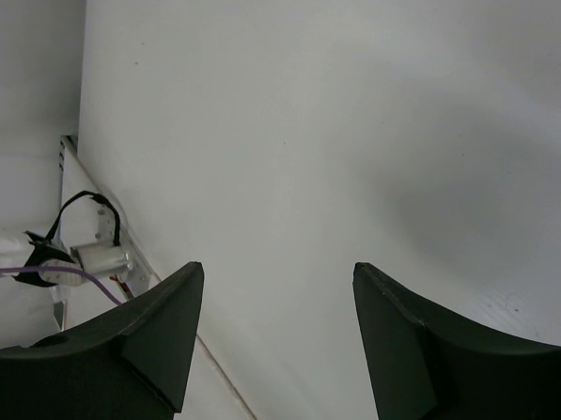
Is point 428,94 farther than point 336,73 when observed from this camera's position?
No

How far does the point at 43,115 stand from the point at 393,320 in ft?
2.893

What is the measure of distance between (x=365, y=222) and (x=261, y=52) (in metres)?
0.193

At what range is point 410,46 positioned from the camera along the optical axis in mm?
260

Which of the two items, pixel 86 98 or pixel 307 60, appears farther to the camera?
pixel 86 98

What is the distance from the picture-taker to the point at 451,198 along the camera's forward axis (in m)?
0.255

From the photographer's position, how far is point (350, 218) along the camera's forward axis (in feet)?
1.038

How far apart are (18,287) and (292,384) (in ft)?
3.318

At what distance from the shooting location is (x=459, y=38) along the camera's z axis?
0.776 feet

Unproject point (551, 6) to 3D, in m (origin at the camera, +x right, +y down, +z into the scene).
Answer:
(0.149, -0.113, 0.203)

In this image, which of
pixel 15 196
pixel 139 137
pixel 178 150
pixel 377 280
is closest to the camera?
pixel 377 280

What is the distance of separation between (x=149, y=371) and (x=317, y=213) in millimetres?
264

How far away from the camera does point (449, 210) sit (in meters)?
0.258

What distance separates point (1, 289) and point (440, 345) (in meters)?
1.277

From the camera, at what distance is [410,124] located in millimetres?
268

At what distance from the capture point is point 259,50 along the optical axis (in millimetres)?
361

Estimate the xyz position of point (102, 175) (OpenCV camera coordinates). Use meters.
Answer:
(-0.331, -0.065, 0.691)

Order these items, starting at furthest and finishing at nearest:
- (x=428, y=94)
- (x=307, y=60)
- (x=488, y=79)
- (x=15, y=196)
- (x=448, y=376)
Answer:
(x=15, y=196) → (x=307, y=60) → (x=428, y=94) → (x=488, y=79) → (x=448, y=376)

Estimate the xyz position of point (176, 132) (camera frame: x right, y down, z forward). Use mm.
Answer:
(-137, -101, 489)

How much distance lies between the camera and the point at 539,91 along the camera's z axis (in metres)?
0.211

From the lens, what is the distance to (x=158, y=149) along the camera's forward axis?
1.734 ft

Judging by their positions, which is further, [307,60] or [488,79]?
[307,60]

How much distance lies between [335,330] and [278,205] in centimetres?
13.4
